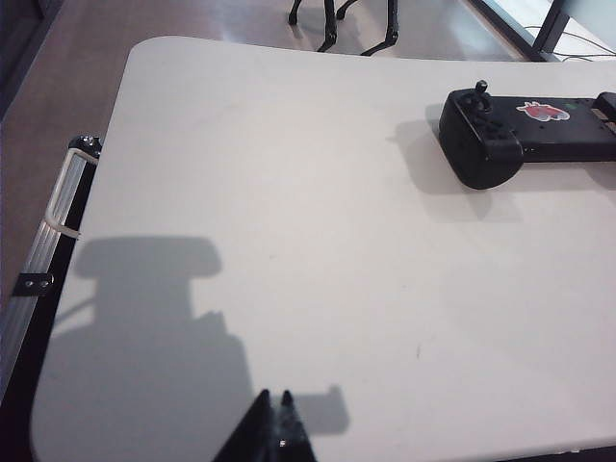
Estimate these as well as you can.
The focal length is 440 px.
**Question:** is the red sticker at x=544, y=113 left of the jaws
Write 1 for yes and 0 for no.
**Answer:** 0

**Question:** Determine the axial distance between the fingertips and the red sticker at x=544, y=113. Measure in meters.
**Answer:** 0.359

